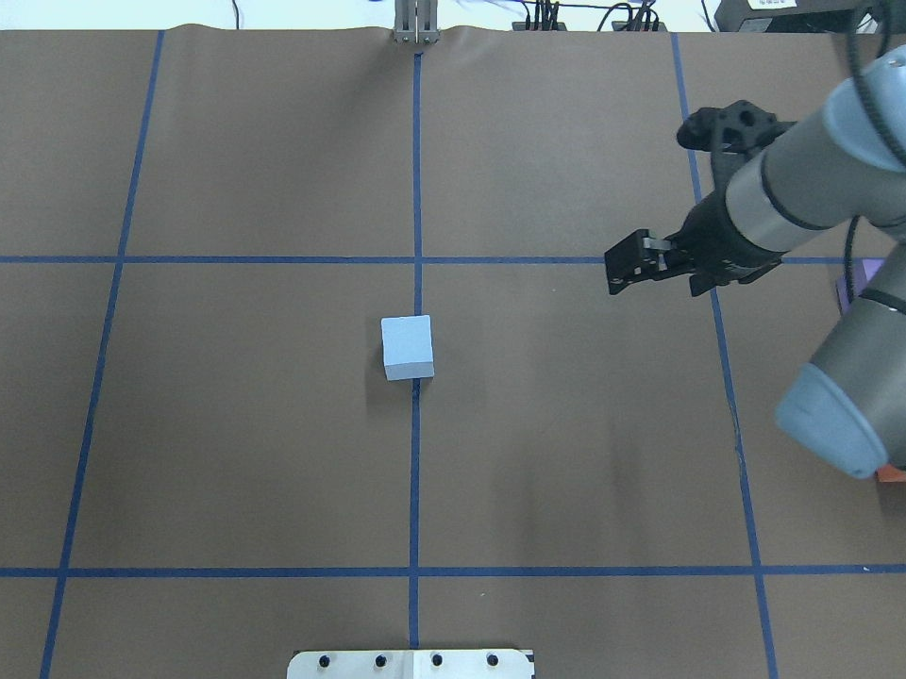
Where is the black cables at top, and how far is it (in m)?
(539, 16), 1.131 m
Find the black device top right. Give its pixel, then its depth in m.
(732, 16), 1.150 m
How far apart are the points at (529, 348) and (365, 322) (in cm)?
21.7
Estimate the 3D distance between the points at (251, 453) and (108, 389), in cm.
20.3
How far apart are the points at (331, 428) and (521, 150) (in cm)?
48.9
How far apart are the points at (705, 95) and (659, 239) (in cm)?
26.5
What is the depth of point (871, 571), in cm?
76.2
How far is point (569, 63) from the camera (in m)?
1.027
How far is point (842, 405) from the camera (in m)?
0.829
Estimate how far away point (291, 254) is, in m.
0.901
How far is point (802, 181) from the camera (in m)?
0.946
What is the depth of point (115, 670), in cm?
71.4
